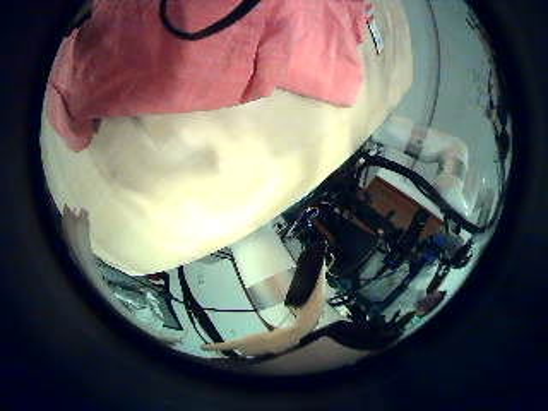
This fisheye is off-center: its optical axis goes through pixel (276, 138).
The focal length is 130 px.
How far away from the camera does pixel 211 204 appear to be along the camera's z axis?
120mm

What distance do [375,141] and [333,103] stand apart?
0.315 m

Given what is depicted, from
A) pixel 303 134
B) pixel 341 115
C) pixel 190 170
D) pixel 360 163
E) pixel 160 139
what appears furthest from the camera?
pixel 360 163

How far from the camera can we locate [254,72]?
7.3 cm

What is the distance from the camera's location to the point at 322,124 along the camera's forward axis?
0.154 metres

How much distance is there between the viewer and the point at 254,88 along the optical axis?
75mm

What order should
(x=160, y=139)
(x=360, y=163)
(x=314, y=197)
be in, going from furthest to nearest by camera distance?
(x=360, y=163) > (x=314, y=197) > (x=160, y=139)

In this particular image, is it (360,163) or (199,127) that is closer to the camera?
(199,127)

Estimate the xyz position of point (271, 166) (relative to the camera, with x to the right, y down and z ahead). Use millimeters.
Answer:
(-5, 31, 140)

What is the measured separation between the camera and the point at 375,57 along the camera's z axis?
0.538ft

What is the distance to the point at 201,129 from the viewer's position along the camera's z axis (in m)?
0.090

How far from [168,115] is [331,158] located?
21.0 cm

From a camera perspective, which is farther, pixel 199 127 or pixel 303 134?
pixel 303 134

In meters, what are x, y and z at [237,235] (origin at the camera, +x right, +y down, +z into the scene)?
(-0.059, 0.146, 0.162)

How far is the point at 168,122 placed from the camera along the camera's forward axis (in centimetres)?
7.6

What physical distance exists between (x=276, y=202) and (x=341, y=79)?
6.95 inches

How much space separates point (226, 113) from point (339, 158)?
7.75 inches

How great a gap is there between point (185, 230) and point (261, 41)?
20.4 cm

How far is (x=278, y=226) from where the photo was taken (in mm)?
284

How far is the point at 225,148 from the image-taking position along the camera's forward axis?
106mm

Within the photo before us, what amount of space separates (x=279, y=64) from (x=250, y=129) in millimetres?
60

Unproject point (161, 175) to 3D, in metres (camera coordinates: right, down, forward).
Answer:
(-0.097, 0.031, 0.085)

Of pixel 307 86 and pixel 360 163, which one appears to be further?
pixel 360 163
